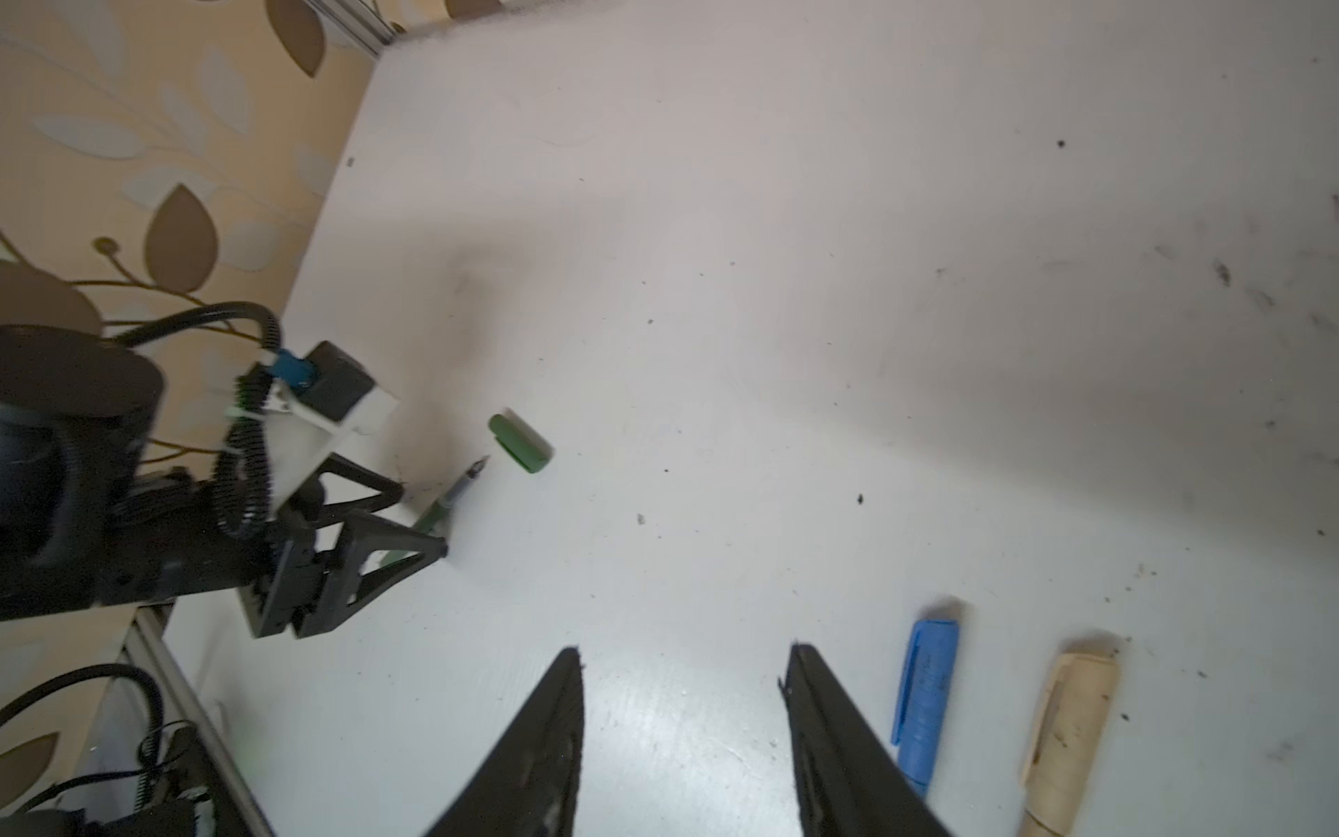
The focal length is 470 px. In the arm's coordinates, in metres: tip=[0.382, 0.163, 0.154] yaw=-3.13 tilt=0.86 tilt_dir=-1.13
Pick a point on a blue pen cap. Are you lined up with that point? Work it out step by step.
Blue pen cap: at (932, 649)
Where the gripper would land if lowered vertically: (816, 604)
Offset right in the picture ~ 0.047 m
Offset up in the picture ~ -0.014 m
Picture right, in the arm's axes = (cos(yaw), sin(yaw)) = (cos(-3.13), sin(-3.13)) = (-1.000, -0.012)
Picture up, in the arm's axes = (-sin(yaw), cos(yaw)) = (0.012, -1.000)
Move = offset right * picture right + offset up * picture up = 0.047 * (-1.000, -0.012) + (-0.014) * (0.012, -1.000) = (-0.047, 0.013) m
Target = tip + move = (0.382, 0.163) + (-0.047, 0.013) = (0.335, 0.176) m
Length of the move = sqrt((-0.047)**2 + 0.013**2) = 0.049 m
Lined up (within 0.02 m)? 0.049 >= 0.02, so no
